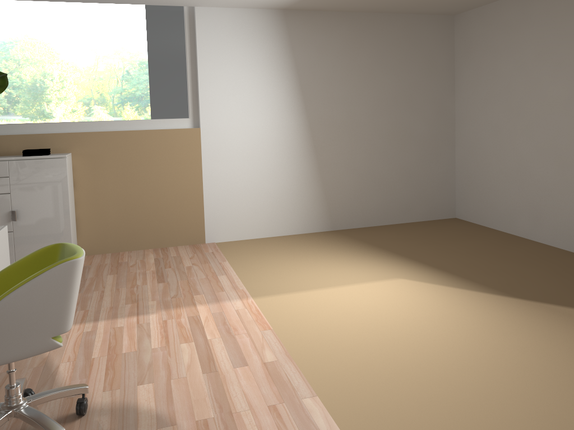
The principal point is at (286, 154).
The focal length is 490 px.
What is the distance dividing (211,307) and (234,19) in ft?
10.6

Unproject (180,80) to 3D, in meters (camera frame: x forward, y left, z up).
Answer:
(5.49, 1.18, 0.82)

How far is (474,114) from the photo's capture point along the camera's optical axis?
6055 millimetres

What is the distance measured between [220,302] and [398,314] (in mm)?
1315

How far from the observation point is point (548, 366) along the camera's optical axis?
8.73ft

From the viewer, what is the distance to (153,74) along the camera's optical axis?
5.40 metres

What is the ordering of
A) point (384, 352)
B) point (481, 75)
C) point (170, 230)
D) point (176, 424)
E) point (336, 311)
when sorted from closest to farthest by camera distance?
point (176, 424)
point (384, 352)
point (336, 311)
point (170, 230)
point (481, 75)

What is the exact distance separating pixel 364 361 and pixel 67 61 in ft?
13.7

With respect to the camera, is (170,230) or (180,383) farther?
(170,230)

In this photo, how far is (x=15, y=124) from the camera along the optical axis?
5.02 m

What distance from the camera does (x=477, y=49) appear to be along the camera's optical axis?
5.94 meters

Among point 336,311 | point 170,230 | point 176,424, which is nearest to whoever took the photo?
point 176,424

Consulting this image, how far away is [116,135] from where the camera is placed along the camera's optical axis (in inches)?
205

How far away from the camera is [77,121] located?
204 inches

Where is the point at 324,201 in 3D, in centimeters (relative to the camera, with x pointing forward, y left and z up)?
(596, -45, -58)

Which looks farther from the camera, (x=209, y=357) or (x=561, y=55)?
(x=561, y=55)

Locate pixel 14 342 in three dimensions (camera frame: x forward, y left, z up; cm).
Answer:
(202, 111, -77)

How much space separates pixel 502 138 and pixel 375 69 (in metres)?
1.67

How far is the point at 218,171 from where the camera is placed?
219 inches

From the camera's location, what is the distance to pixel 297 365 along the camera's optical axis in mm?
2755

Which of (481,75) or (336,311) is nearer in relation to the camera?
(336,311)

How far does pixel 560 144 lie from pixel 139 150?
14.1 ft

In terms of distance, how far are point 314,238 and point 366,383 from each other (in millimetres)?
3104
